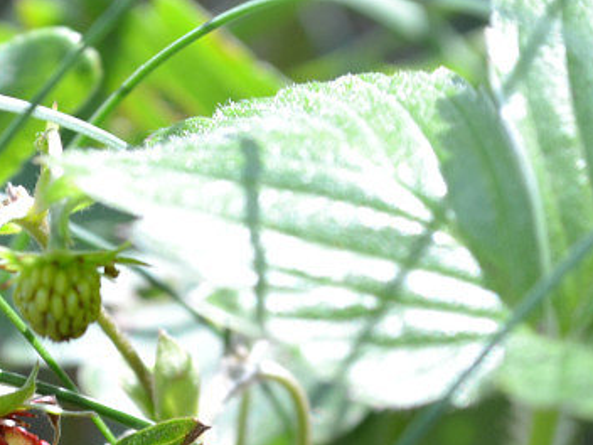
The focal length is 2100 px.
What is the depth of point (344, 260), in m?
0.105
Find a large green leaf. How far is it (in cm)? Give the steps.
Pixel: (339, 225)
Edge pixels: (66, 162), (531, 267)
Span in the image = √((531 − 66)² + (267 − 162)²) = 477 px
Physical span ≈ 2.4 cm
Depth = focal length × physical span ÷ span in the image = 2100 × 2.4 ÷ 477 = 10.6 cm
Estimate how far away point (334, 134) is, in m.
0.108
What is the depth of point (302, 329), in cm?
10.1
